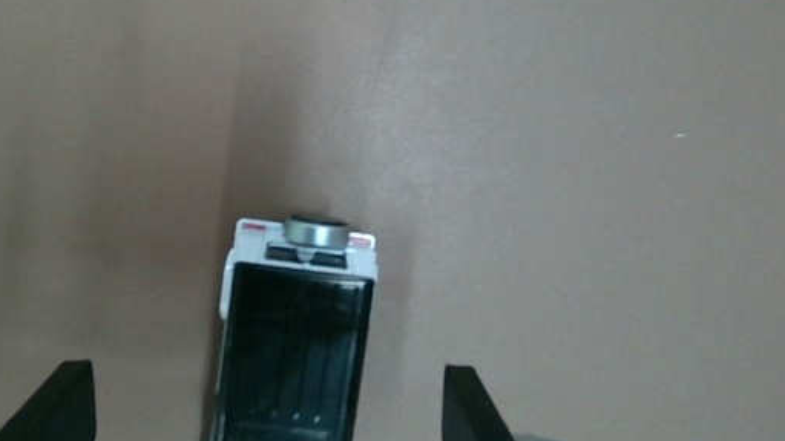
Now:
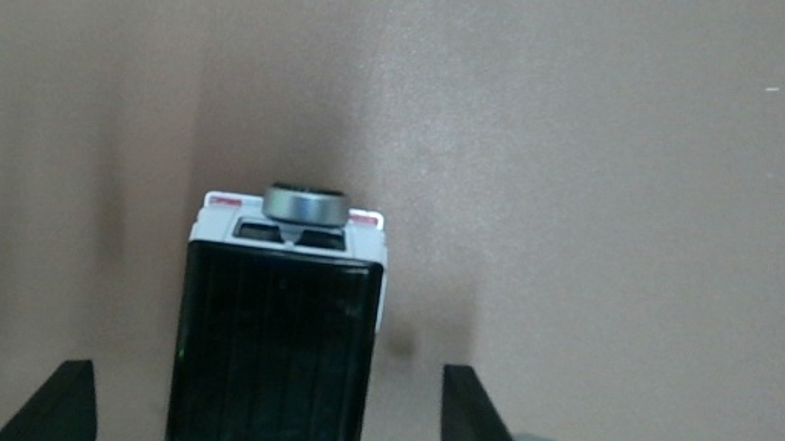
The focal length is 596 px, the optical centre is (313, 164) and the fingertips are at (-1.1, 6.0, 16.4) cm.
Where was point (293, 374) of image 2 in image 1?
[309, 359]
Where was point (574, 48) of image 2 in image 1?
[526, 102]
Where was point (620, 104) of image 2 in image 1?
[561, 147]
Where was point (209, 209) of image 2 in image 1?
[242, 234]
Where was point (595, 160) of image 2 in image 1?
[542, 191]
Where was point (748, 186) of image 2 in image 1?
[662, 211]
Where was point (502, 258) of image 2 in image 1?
[468, 267]
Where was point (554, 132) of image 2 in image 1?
[509, 169]
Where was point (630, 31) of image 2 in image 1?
[570, 89]
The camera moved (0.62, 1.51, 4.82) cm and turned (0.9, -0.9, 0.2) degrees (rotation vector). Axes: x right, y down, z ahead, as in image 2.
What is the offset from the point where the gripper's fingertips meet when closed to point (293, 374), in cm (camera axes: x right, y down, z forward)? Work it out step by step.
Same point in image 1: (309, 359)
Lens distortion: small
Without the rotation = (309, 359) rotated by (-0.9, 0.9, -0.2) degrees = (319, 369)
Disparity in x = 319 - 293 = 26 px
Pixels from centre = 319 - 313 = 6 px
Depth = (focal length * move right - pixels from centre * move ahead) / disparity = (596 * 0.62 - 6 * 4.82) / 26 = (369.52 - 28.92) / 26 = 340.6 / 26 = 13.1 cm
Right of the camera = (x - centre x) * depth / focal length = (293 - 313) * 13.1 / 596 = -0.4 cm
Down from the camera = (y - centre y) * depth / focal length = (374 - 164) * 13.1 / 596 = 4.6 cm
Offset = (right, down, depth) - fingertips = (-0.4, 4.6, 13.1) - (-1.1, 6.0, 16.4) = (0.7, -1.4, -3.3) cm
Would the fingertips close on that exact spot? maybe
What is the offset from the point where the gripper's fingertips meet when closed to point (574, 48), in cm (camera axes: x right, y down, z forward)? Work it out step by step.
Same point in image 1: (526, 102)
Lens distortion: small
Without the rotation = (526, 102) rotated by (-0.9, 0.9, -0.2) degrees = (536, 110)
Disparity in y = 110 - 48 = 62 px
Pixels from centre = 110 - 164 = -54 px
Depth = (focal length * move down - pixels from centre * move ahead) / disparity = (596 * 1.51 - (-54) * 4.82) / 62 = (899.96 - (-260.28)) / 62 = 1160.24 / 62 = 18.7 cm
Right of the camera = (x - centre x) * depth / focal length = (574 - 313) * 18.7 / 596 = 8.2 cm
Down from the camera = (y - centre y) * depth / focal length = (48 - 164) * 18.7 / 596 = -3.6 cm
Offset = (right, down, depth) - fingertips = (8.2, -3.6, 18.7) - (-1.1, 6.0, 16.4) = (9.3, -9.6, 2.3) cm
Would the fingertips close on that exact spot? no
